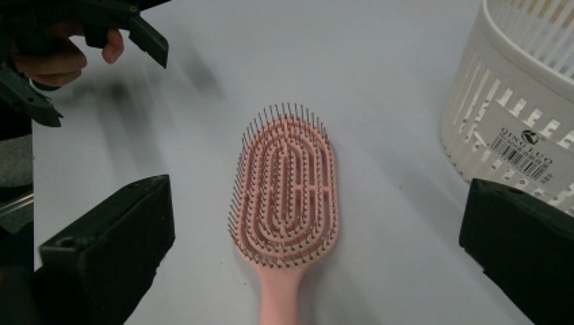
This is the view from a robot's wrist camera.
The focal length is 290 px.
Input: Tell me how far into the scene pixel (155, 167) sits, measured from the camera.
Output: 25.1 centimetres.
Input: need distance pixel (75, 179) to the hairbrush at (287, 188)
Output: 19.0 centimetres.
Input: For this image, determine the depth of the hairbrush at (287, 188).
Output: 20.9 centimetres.
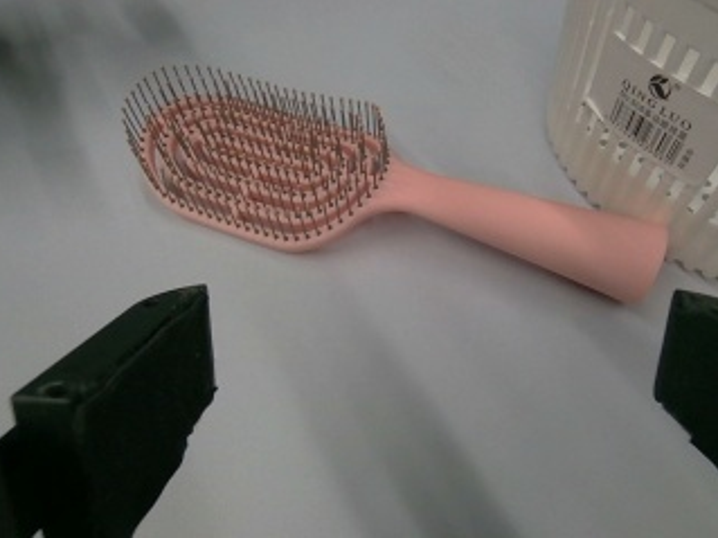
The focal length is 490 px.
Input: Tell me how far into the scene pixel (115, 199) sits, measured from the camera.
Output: 23.5 centimetres.
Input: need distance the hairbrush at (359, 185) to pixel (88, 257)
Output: 12.2 centimetres.
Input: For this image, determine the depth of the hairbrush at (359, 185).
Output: 20.1 centimetres.
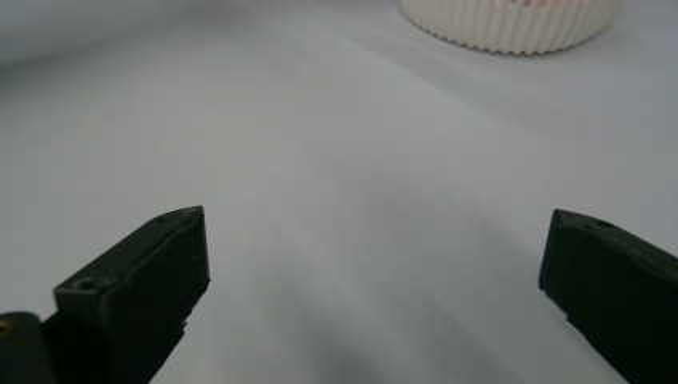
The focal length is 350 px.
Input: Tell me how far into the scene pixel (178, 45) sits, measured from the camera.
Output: 27.6 centimetres.
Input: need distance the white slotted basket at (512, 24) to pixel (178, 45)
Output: 24.3 centimetres.
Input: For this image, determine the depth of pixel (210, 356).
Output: 12.4 centimetres.
